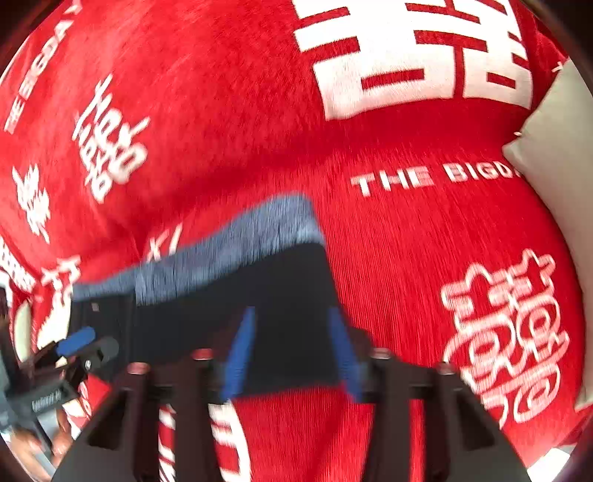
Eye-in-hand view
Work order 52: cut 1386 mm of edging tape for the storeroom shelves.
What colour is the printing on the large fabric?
The printing is white.
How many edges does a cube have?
Twelve edges
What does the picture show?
A gripper's two dark fingers reach over a folded black and grey-blue cloth lying on red fabric with white characters and lettering.
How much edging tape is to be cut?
1386 mm
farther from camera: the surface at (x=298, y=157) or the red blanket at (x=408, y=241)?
surface at (x=298, y=157)
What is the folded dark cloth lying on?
It is lying on the red fabric.
